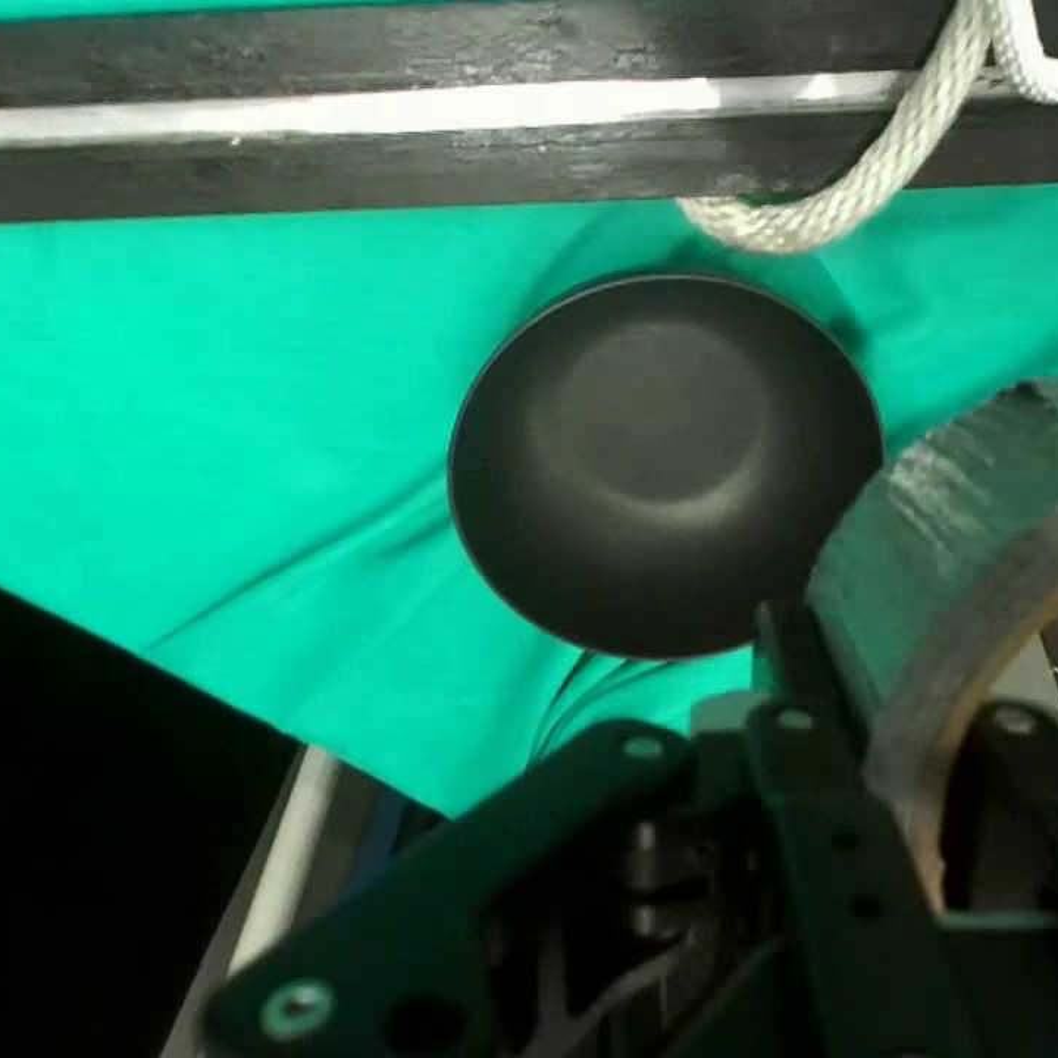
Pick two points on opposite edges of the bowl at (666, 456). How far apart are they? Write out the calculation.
Actual size ≈ 16.6 cm
Edges: (540, 627), (765, 293)
Apparent size = √((765 - 540)² + (627 - 293)²) = 403 px
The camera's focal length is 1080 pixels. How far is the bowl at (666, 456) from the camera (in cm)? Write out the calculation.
Depth = focal length · actual size / apparent size = 1080 · 16.6 / 403 = 44.5 cm
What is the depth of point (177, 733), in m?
0.790
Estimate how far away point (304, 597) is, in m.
0.522
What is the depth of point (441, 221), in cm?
41.5
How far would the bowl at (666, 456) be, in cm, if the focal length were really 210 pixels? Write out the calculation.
Depth = focal length · actual size / apparent size = 210 · 16.6 / 403 = 8.7 cm
